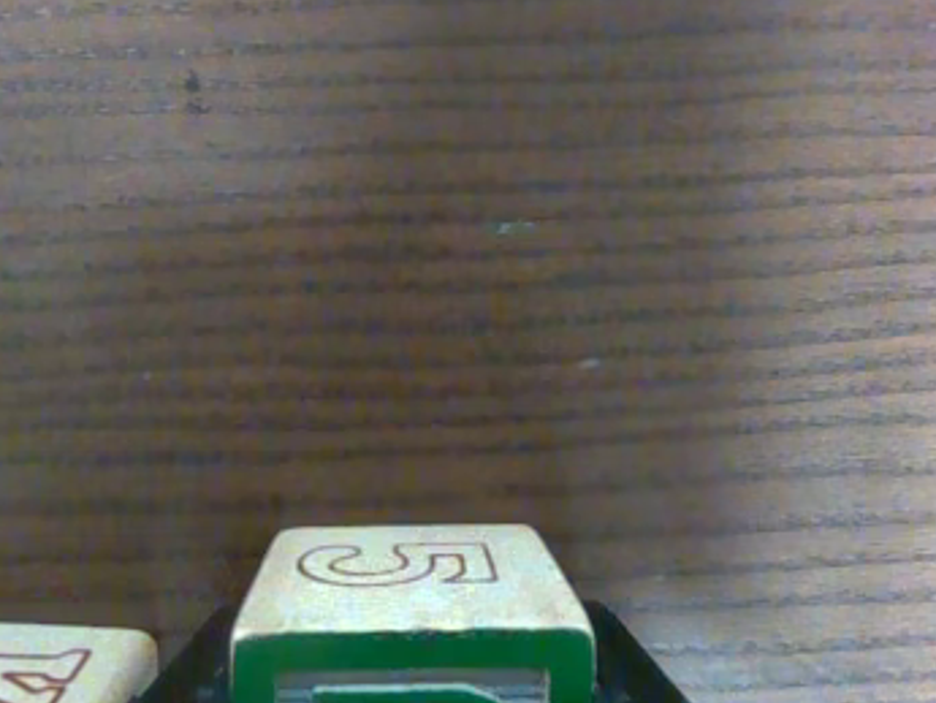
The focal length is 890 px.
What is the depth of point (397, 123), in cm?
9.8
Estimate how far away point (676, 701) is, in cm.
7.2
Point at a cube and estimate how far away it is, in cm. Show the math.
Pixel: (408, 633)
Edges: (231, 681), (592, 681)
Size in pixels = 592 - 231 = 361 px
Real size ≈ 2.9 cm
Depth = focal length · real size / size in pixels = 890 · 2.9 / 361 = 7.1 cm
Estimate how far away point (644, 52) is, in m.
0.098
